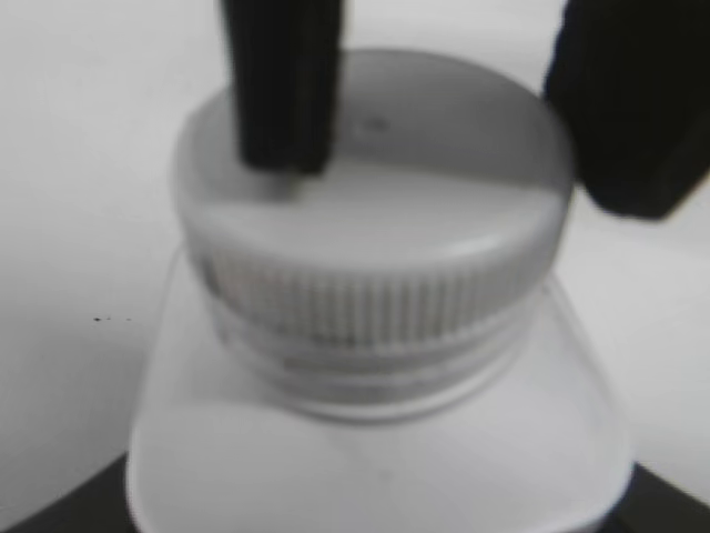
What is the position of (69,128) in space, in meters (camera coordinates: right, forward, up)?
(-0.110, 0.208, 0.046)

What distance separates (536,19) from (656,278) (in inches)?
9.26

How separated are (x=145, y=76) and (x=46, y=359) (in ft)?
0.458

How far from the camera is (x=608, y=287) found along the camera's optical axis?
8.03 inches

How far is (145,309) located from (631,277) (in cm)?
17.4

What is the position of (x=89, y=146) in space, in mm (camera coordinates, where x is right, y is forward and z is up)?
(-100, 205, 39)

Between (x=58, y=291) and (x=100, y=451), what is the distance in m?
0.053

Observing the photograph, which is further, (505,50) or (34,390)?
(505,50)

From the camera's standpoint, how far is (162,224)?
185 millimetres

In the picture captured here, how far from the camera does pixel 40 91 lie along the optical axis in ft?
0.717

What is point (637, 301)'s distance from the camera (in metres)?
0.202

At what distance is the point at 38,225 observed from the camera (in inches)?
6.89

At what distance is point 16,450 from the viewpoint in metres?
0.125

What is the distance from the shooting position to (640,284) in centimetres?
20.8

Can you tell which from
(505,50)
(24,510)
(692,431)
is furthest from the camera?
(505,50)

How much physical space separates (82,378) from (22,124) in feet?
0.372

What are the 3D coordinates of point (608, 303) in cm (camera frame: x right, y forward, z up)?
(9.0, 19.8, -1.9)

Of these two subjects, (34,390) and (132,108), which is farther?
(132,108)

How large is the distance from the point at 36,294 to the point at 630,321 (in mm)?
194

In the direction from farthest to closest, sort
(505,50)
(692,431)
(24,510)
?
(505,50) → (692,431) → (24,510)

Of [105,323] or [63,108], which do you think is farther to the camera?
[63,108]

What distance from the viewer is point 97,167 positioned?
19.8 cm

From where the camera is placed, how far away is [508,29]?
35.6 cm
